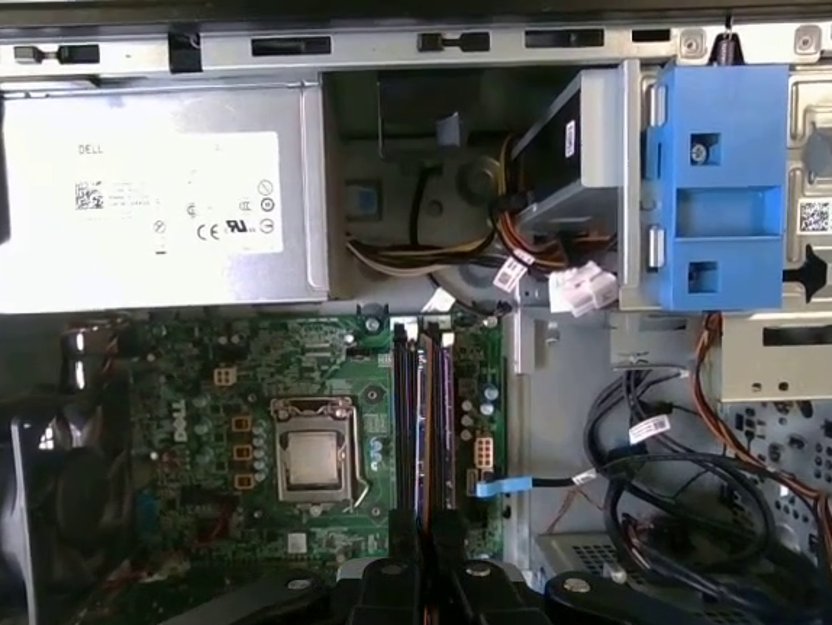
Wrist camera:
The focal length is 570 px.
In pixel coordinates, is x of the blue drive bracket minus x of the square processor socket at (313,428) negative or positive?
Positive
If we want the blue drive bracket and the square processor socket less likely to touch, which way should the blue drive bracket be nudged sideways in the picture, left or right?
Right
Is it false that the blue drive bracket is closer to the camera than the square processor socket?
No
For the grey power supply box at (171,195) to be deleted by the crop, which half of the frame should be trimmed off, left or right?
Left
